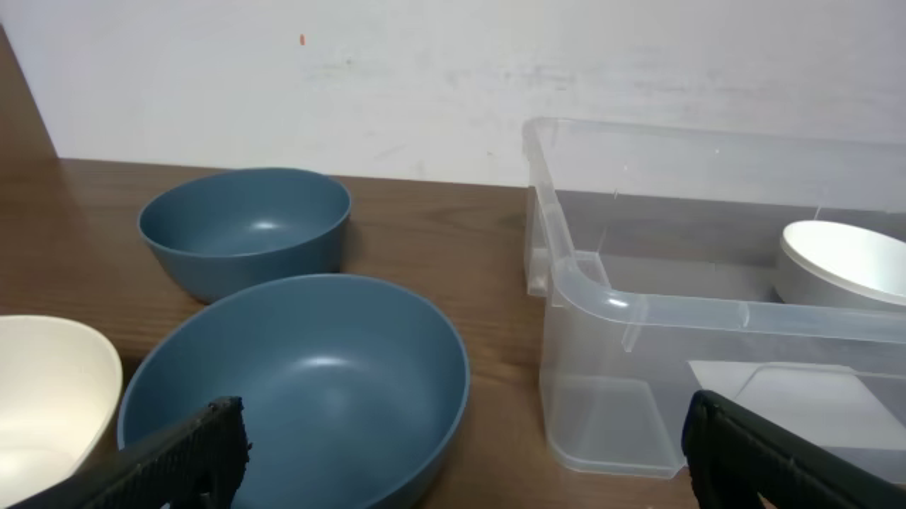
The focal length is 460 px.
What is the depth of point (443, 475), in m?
0.263
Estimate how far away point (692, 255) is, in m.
0.461
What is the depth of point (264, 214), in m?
0.470
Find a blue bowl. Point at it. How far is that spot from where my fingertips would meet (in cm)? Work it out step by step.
Where the fingertips would meet: pixel (451, 418), depth: about 9.5 cm
Blue bowl: pixel (244, 228), depth: about 46.2 cm
Forward = object depth - fingertip depth = 46.2 - 9.5 = 36.7 cm
Right of the fingertips: about -21.3 cm
Down from the fingertips: about -6.1 cm
Total distance = sqrt(forward^2 + right^2 + down^2) = sqrt(36.7^2 + (-21.3)^2 + (-6.1)^2) = 42.9 cm
